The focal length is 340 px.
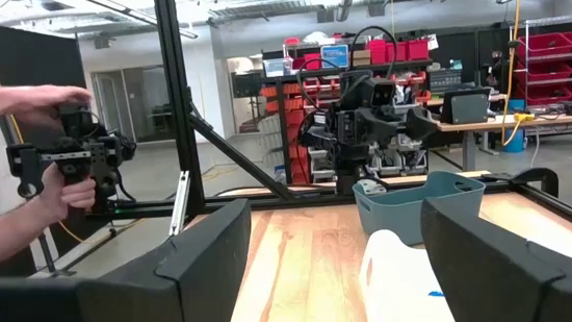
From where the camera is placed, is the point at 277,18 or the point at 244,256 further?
the point at 277,18

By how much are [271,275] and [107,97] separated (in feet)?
18.389

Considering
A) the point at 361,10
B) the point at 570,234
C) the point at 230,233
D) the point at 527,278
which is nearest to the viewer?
the point at 527,278

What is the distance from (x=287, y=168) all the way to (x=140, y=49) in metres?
3.675

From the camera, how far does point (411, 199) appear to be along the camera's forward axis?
65.1 centimetres

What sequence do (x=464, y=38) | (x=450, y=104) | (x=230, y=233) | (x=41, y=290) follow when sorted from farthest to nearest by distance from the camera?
(x=464, y=38) → (x=450, y=104) → (x=230, y=233) → (x=41, y=290)

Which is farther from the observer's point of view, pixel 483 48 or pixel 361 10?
pixel 361 10

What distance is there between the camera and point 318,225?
0.663 meters

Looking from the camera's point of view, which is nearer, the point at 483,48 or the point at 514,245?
the point at 514,245

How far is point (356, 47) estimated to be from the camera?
2.225 m

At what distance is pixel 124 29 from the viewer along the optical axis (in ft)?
16.860

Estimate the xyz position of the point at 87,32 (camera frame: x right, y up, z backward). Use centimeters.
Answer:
(-299.4, 194.0, -513.7)

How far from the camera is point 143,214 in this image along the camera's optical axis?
829 millimetres

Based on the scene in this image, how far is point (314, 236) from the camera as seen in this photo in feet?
2.030

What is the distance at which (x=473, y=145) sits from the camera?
238.9cm

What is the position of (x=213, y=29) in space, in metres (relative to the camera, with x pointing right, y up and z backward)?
(-1.097, 2.005, -5.129)

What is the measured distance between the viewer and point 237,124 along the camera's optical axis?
17.363 feet

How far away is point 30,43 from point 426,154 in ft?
10.137

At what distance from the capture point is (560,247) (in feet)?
1.559

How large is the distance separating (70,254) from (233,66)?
3.465 m

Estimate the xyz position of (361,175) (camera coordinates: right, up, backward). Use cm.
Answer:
(17.5, -3.3, -76.7)

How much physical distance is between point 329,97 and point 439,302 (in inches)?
82.57

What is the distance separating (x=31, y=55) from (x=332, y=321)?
3165 mm
